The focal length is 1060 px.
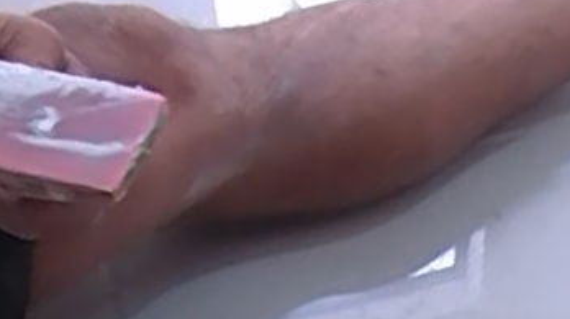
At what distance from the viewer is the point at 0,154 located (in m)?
0.429

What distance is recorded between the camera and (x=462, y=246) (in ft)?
2.148

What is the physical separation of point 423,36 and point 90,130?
27.3cm

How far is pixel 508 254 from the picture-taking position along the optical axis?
656mm

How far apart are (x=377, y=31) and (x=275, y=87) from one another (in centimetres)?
8.0

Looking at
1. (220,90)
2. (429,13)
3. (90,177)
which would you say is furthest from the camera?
(429,13)

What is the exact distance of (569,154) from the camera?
71.8 centimetres

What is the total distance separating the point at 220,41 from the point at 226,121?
6.6 cm

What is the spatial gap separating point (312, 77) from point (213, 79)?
0.061 m

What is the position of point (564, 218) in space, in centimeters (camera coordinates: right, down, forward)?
(18.0, 3.8, 67.4)

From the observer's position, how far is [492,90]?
2.132ft

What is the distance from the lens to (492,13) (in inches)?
26.38

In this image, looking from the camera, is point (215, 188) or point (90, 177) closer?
point (90, 177)

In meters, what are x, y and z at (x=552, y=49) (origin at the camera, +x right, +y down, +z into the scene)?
(0.170, -0.070, 0.663)

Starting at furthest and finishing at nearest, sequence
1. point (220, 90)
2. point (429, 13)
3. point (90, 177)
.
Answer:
point (429, 13), point (220, 90), point (90, 177)

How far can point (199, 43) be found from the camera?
62.8 cm

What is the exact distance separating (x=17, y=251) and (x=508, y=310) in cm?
28.6

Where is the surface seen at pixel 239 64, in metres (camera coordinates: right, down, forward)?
(-0.026, -0.056, 0.623)

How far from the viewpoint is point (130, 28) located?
1.975 ft

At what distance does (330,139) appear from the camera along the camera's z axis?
0.605 metres

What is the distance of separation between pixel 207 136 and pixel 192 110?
1.7 cm

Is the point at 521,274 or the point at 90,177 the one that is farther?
the point at 521,274

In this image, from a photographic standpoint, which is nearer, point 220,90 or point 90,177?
point 90,177
